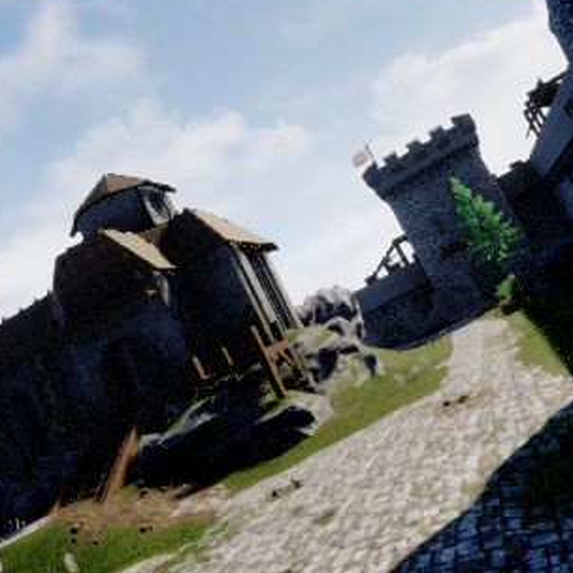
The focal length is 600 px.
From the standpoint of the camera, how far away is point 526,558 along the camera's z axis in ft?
24.9

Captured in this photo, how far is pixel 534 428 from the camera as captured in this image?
469 inches

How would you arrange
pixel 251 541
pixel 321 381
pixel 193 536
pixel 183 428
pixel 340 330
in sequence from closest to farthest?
pixel 251 541
pixel 193 536
pixel 183 428
pixel 321 381
pixel 340 330

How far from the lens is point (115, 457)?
82.7 ft

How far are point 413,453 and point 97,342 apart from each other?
67.6ft

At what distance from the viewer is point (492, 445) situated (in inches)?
477

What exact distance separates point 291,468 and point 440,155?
45.3 meters

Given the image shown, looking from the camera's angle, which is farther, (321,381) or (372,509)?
(321,381)

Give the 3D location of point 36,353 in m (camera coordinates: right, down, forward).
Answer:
(-14.22, 3.70, 34.67)

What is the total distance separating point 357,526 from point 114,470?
14933 mm

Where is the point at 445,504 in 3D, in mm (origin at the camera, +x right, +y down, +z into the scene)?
(2595, 3521, 10122)

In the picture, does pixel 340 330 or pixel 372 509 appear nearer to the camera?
pixel 372 509

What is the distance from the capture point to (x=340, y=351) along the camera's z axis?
101ft

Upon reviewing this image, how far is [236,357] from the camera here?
31.4m

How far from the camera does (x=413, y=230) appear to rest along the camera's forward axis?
60.0 meters

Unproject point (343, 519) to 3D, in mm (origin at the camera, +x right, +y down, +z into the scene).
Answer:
(1083, 4372, 11776)

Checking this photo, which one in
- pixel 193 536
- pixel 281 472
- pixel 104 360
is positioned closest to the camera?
pixel 193 536

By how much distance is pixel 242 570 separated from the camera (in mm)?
11874

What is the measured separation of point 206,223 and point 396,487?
22.3 m

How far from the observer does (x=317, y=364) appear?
92.8ft

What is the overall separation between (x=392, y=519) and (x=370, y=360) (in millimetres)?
19694

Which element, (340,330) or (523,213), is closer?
(340,330)

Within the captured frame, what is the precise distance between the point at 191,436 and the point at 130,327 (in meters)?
8.39
